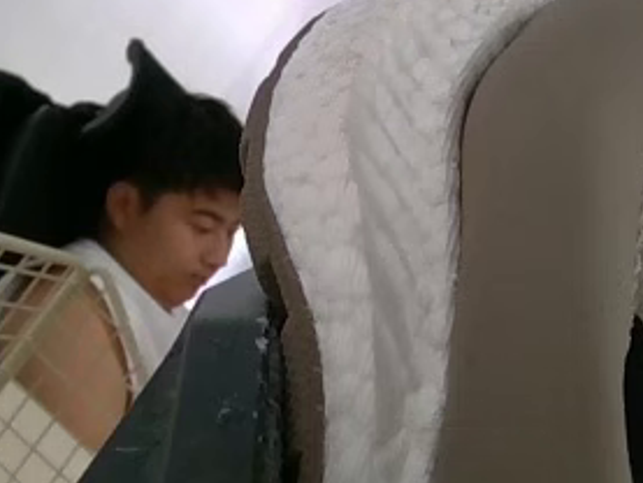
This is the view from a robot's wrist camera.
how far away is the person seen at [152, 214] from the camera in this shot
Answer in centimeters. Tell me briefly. The person seen at [152, 214] sits about 103.0 cm away.
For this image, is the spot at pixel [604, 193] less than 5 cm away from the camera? No.
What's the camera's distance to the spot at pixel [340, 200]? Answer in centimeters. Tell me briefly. I'd say 7.3 cm.
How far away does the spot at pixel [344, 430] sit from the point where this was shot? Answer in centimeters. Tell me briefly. Close to 6.6 cm.
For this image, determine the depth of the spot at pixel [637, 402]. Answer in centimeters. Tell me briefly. Around 6.7 cm.
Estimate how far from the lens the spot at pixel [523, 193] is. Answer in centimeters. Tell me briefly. The spot at pixel [523, 193] sits about 6.9 cm away.
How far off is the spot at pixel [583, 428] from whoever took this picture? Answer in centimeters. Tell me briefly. About 6.1 cm from the camera.
